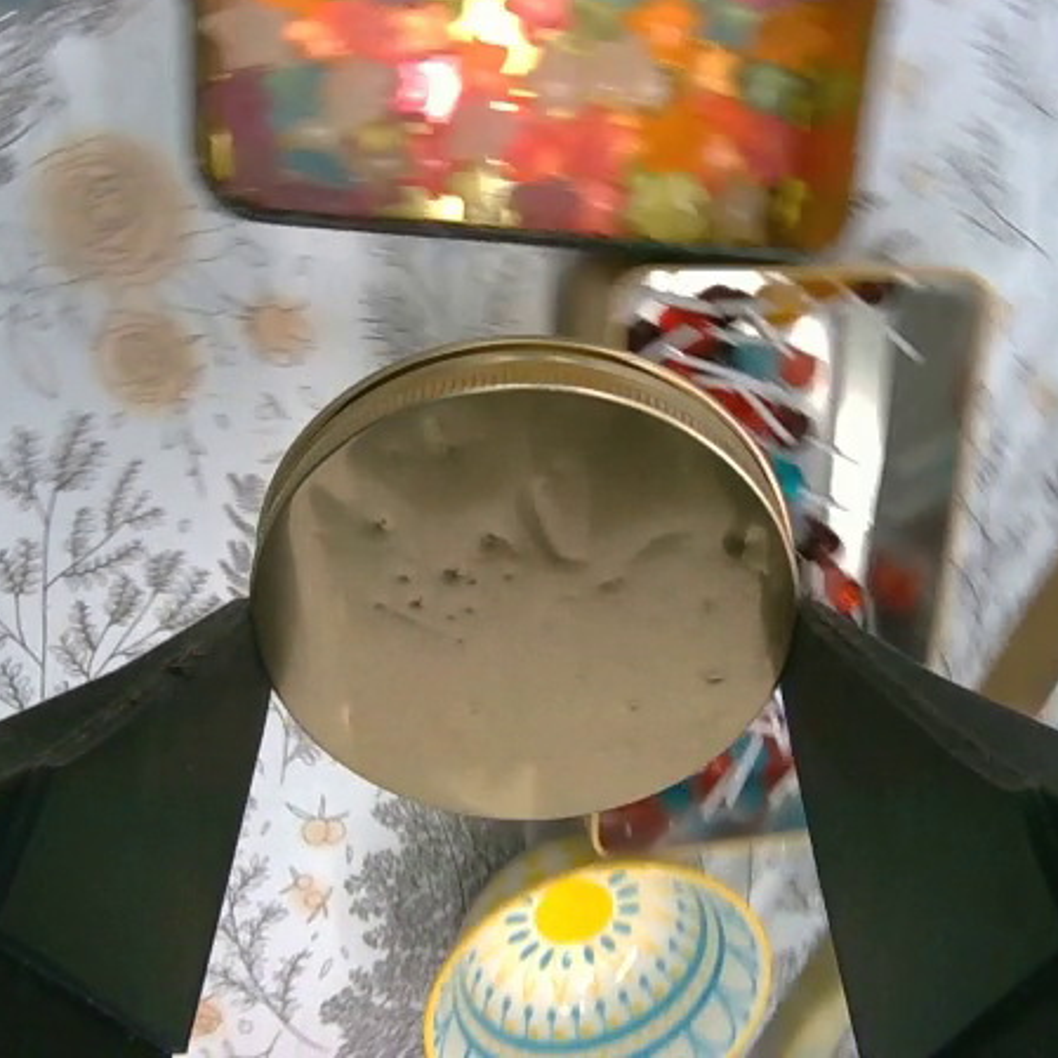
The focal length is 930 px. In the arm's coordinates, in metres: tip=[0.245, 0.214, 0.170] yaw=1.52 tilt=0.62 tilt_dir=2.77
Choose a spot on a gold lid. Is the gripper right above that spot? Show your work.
Gold lid: at (524, 592)
Spot straight below the gripper: (529, 621)
Error right in the image: about -0.004 m
Error up in the image: about 0.010 m
Image right, in the arm's axes = (cos(yaw), sin(yaw)) = (cos(1.52), sin(1.52)) = (0.051, 0.999)
Image up, in the arm's axes = (-sin(yaw), cos(yaw)) = (-0.999, 0.051)
Move = error right * image right + error up * image up = -0.004 * (0.051, 0.999) + 0.010 * (-0.999, 0.051) = (-0.010, -0.003) m
Goal = tip + move = (0.245, 0.214) + (-0.010, -0.003) = (0.235, 0.211) m
Length of the move = sqrt((-0.010)^2 + (-0.003)^2) = 0.010 m
Lined up (within 0.02 m)? 0.010 < 0.02, so yes
